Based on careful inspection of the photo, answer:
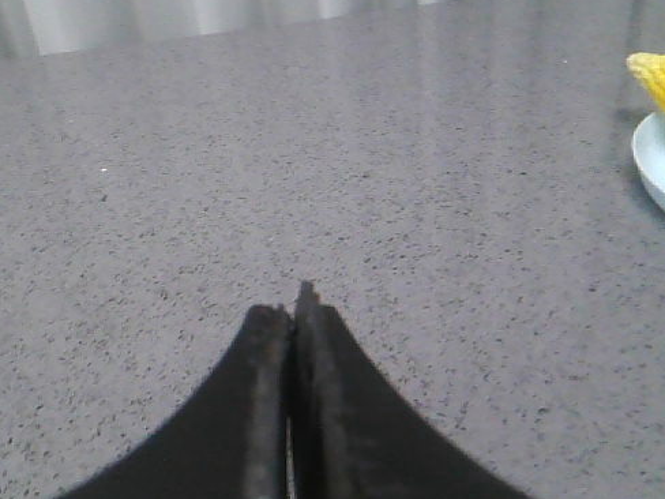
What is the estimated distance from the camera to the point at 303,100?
0.54m

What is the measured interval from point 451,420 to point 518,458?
0.03m

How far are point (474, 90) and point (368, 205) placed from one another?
181 mm

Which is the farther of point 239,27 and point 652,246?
point 239,27

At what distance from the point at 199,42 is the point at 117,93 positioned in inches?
5.18

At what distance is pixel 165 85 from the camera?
595 mm

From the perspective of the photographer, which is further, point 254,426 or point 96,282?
point 96,282

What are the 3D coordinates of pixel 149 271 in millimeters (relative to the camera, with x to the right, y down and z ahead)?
(-102, 13, 371)

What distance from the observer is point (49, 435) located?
28.5 cm

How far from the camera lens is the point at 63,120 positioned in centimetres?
55.0

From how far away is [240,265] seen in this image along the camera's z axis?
369 mm

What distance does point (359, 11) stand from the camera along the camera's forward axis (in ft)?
2.37

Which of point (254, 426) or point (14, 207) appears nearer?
point (254, 426)

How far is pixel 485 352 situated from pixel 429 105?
260mm

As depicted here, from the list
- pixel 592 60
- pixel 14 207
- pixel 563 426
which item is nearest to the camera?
pixel 563 426

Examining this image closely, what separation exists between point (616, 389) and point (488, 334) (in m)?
0.06

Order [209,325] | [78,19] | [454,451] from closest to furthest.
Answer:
[454,451], [209,325], [78,19]

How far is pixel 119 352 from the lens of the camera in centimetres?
32.1

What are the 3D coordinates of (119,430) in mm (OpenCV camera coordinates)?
(-90, 76, 285)

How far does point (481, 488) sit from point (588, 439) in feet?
0.72

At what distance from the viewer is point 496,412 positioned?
0.28m

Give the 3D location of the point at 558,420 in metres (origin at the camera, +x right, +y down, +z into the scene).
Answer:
(0.088, 0.067, 0.275)

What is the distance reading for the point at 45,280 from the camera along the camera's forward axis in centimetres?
37.2
